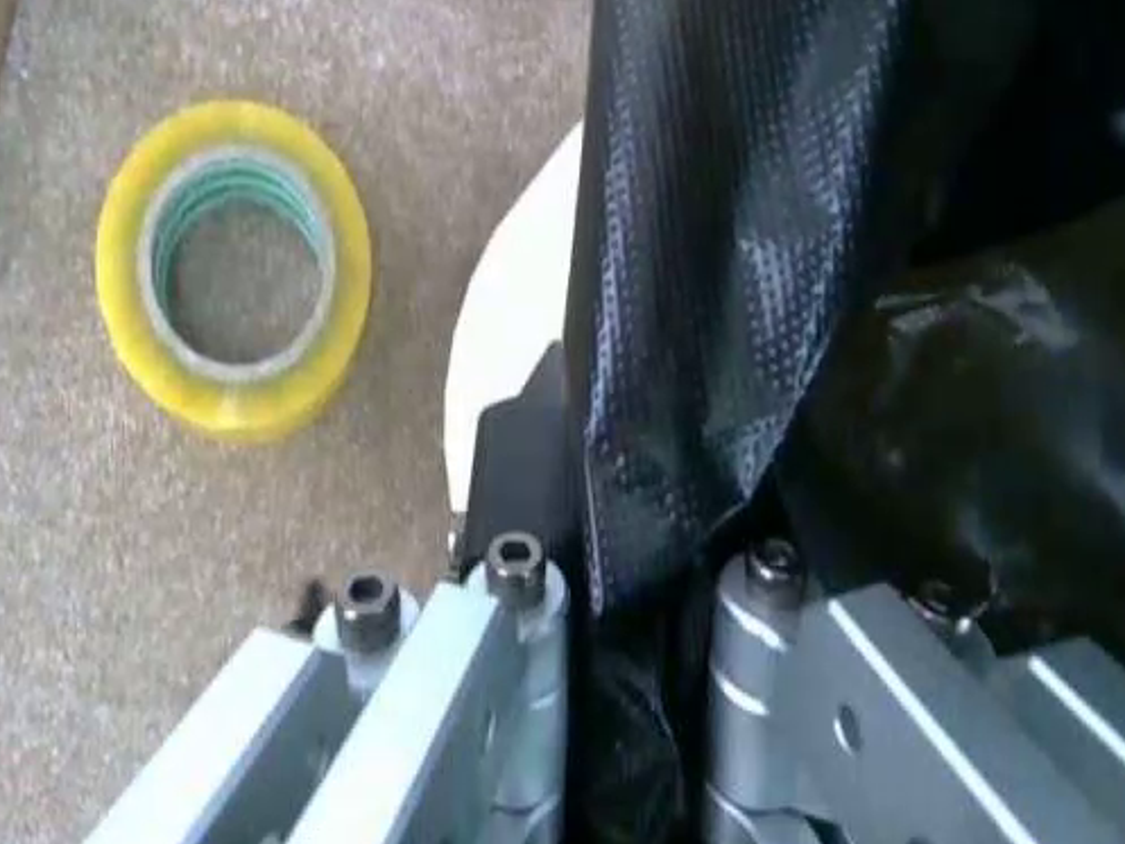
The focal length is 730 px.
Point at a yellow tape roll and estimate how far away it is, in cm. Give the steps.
Position in the image: (218, 152)
Edges: (96, 271), (370, 271)
Apparent size = 370 - 96 = 274 px
True size ~ 12.5 cm
Depth = focal length * true size / apparent size = 730 * 12.5 / 274 = 33.3 cm
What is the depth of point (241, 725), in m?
0.073
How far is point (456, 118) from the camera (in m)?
0.440
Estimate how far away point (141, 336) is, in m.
0.339
